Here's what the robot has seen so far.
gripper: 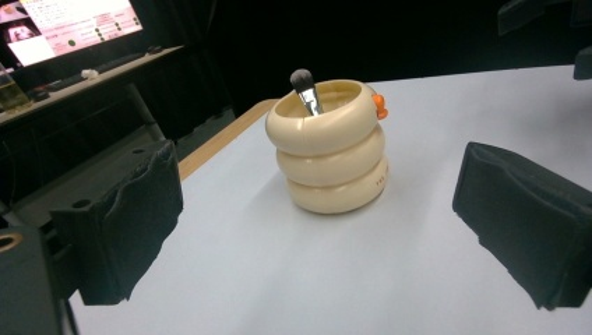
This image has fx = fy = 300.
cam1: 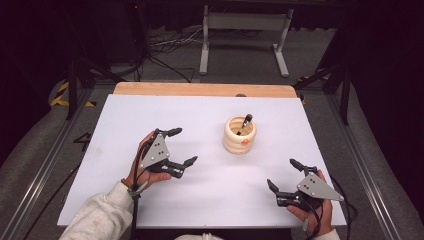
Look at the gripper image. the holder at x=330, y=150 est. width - 3.9in
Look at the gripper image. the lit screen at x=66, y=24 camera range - 54.2in
